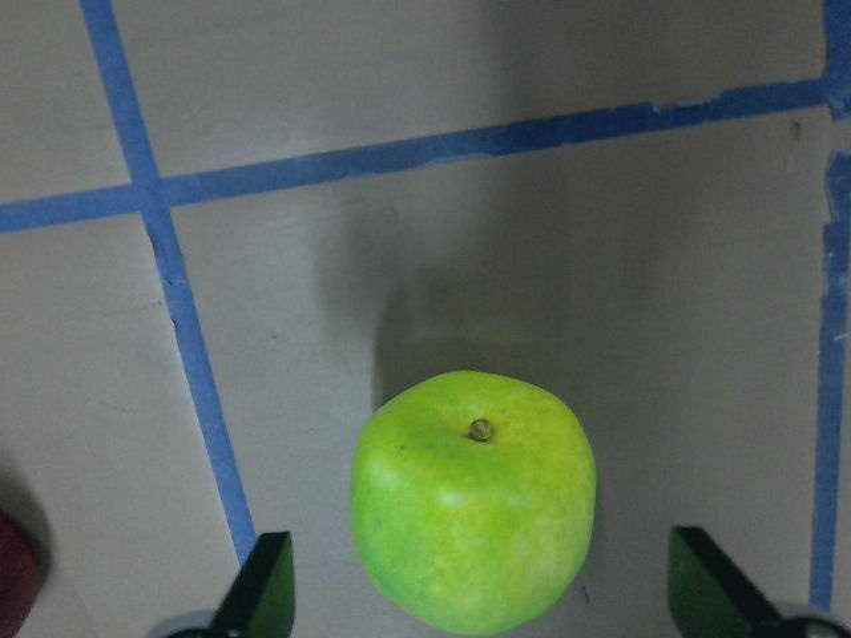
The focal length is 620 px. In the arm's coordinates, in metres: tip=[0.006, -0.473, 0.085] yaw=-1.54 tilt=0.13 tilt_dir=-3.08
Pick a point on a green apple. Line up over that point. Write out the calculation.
Green apple: pixel (474, 471)
Where the gripper would land: (475, 526)
Gap right in the picture ≈ 0.000 m
Gap up in the picture ≈ 0.011 m
Picture right, in the arm's axes = (cos(yaw), sin(yaw)) = (cos(-1.54), sin(-1.54)) = (0.031, -1.000)
Picture up, in the arm's axes = (-sin(yaw), cos(yaw)) = (1.000, 0.031)
Move = gap right * picture right + gap up * picture up = 0.000 * (0.031, -1.000) + 0.011 * (1.000, 0.031) = (0.011, 0.000) m
New position = tip + move = (0.006, -0.473) + (0.011, 0.000) = (0.017, -0.473) m
Length of the move = sqrt(0.011^2 + 0.000^2) = 0.011 m
Lined up before the move (within 0.02 m)? 0.011 < 0.02, so yes
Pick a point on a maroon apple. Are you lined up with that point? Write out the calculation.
Maroon apple: pixel (19, 558)
Where the gripper would land: (475, 526)
Gap right in the picture ≈ -0.176 m
Gap up in the picture ≈ -0.052 m
Picture right, in the arm's axes = (cos(yaw), sin(yaw)) = (cos(-1.54), sin(-1.54)) = (0.031, -1.000)
Picture up, in the arm's axes = (-sin(yaw), cos(yaw)) = (1.000, 0.031)
Move = gap right * picture right + gap up * picture up = -0.176 * (0.031, -1.000) + (-0.052) * (1.000, 0.031) = (-0.057, 0.174) m
New position = tip + move = (0.006, -0.473) + (-0.057, 0.174) = (-0.051, -0.299) m
Length of the move = sqrt((-0.057)^2 + 0.174^2) = 0.183 m
Lined up (within 0.02 m)? 0.183 >= 0.02, so no
